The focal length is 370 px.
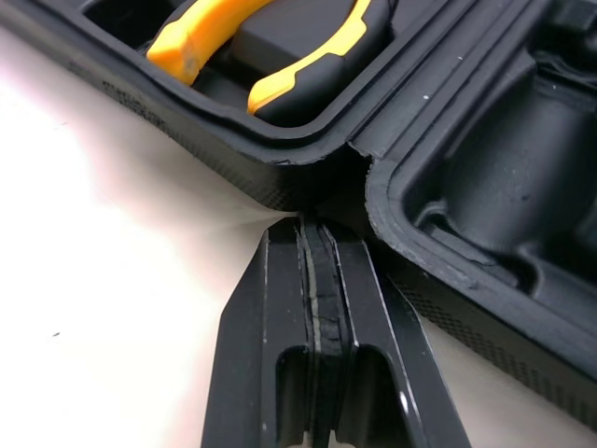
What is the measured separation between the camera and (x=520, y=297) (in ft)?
0.195

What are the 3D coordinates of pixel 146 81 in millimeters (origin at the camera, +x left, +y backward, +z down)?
(36, -85, -33)

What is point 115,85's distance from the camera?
9.8cm

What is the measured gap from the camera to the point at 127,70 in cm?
8.8

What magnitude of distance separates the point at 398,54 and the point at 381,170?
0.034 meters

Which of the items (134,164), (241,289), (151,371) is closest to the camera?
(241,289)

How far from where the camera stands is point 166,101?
0.082 m

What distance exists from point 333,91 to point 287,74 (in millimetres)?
12

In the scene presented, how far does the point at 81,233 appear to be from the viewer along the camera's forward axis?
10.6 centimetres

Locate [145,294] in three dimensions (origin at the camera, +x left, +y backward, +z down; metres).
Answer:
(0.041, -0.097, 0.019)

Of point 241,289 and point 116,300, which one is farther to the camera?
point 116,300

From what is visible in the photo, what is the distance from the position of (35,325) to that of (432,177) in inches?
4.24

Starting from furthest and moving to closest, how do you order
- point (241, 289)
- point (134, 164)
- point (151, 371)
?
point (134, 164), point (151, 371), point (241, 289)

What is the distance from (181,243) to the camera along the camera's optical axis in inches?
4.02

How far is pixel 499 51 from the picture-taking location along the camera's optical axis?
94 millimetres

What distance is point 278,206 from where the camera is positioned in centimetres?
9.2

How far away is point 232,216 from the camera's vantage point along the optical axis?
0.345 ft

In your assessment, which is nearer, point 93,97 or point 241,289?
point 241,289

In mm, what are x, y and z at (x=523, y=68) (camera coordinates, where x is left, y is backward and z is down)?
(-68, -110, -47)

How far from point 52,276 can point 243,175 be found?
0.063 metres

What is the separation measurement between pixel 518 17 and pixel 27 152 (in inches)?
6.21

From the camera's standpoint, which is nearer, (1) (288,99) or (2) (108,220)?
(1) (288,99)
